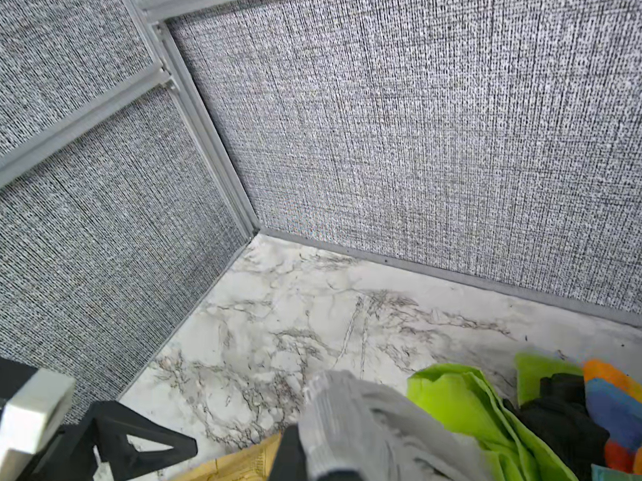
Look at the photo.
**Tell me if the spot at pixel 620,193 is nearer to the camera than 10 inches.**
nope

**What depth would a depth sensor at the camera report for the spot at pixel 428,41? Use inches.**
17.3 inches

**Looking at this photo, what's the depth of the spot at pixel 251,39? Use inches.**
22.6 inches

**Which of the spot at pixel 161,71 or the spot at pixel 281,450 is the shorter distance from the camera?**
the spot at pixel 281,450

